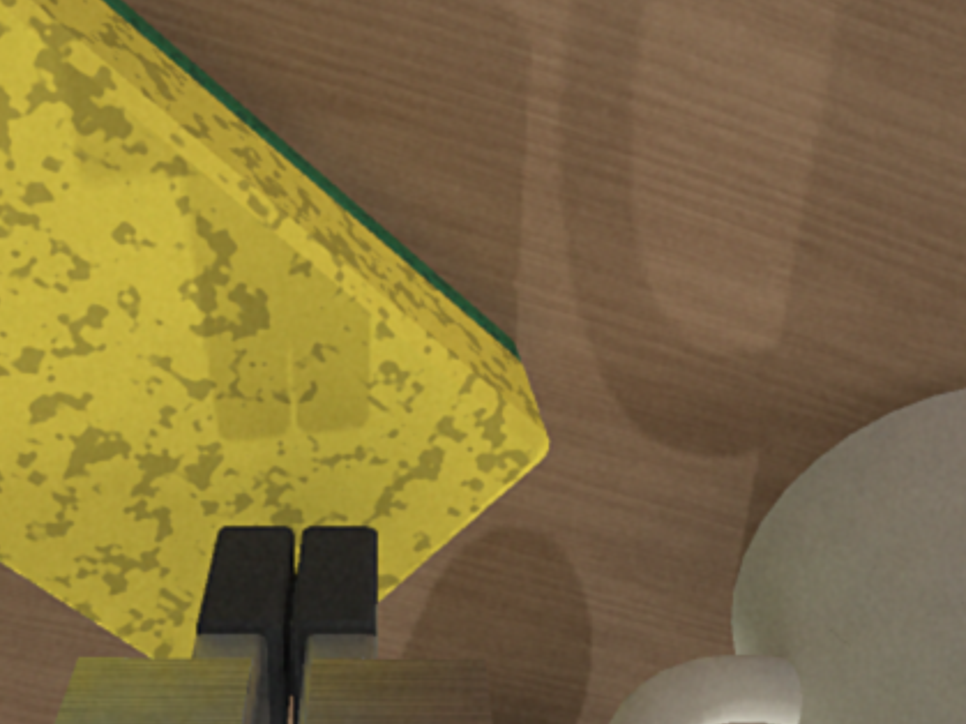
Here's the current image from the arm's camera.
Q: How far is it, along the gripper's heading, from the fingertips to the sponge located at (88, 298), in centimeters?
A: approximately 1.2 cm
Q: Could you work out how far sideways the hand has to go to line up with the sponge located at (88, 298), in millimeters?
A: left 25 mm
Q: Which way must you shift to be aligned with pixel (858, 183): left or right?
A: right
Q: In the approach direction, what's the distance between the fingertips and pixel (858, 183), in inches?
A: approximately 1.8 in
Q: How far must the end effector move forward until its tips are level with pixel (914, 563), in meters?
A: approximately 0.018 m
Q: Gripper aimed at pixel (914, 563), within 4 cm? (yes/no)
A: no
